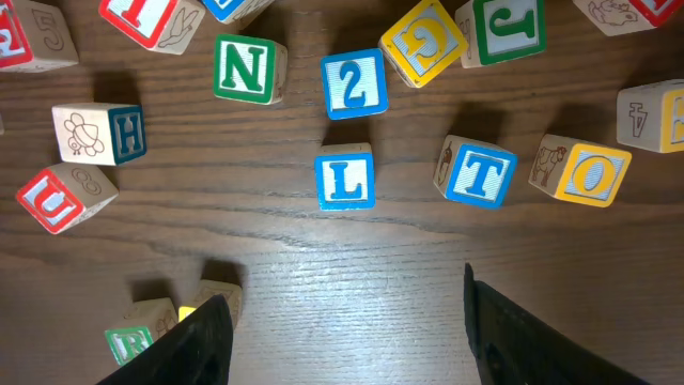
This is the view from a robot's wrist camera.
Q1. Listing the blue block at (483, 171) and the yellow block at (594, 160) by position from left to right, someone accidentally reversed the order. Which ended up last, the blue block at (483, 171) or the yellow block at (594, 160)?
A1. The blue block

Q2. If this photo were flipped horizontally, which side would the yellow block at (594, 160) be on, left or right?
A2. Left

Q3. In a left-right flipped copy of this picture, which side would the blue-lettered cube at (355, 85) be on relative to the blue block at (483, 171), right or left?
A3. Right

